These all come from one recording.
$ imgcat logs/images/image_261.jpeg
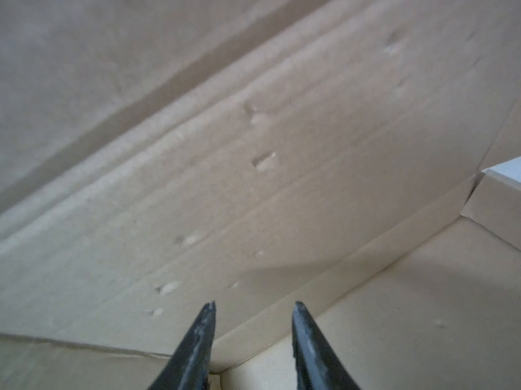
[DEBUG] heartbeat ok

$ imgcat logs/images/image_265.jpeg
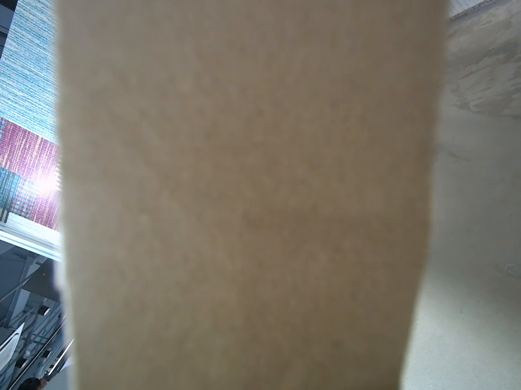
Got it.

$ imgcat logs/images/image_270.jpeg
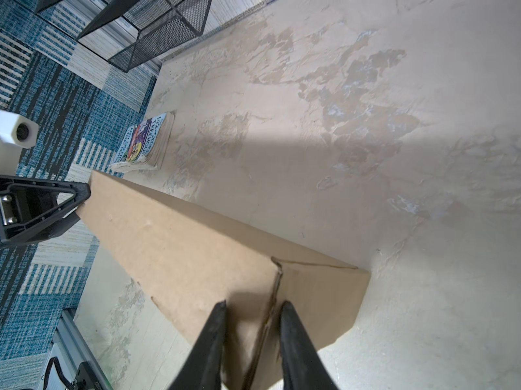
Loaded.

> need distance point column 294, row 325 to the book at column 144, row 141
Roughly 0.551 metres
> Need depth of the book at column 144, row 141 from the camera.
Roughly 0.517 metres
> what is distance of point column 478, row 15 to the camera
Roughly 0.217 metres
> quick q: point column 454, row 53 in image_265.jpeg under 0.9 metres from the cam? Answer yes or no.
Yes
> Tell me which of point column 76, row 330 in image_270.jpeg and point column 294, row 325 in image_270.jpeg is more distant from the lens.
Point column 76, row 330 in image_270.jpeg
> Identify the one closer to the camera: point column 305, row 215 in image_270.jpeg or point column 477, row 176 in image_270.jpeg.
Point column 477, row 176 in image_270.jpeg
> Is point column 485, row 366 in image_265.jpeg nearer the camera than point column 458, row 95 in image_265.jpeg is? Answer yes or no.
Yes
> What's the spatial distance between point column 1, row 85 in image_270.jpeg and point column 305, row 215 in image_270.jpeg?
Roughly 0.706 metres
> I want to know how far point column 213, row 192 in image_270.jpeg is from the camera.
Roughly 0.365 metres
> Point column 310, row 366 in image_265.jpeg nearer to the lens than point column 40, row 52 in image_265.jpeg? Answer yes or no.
Yes
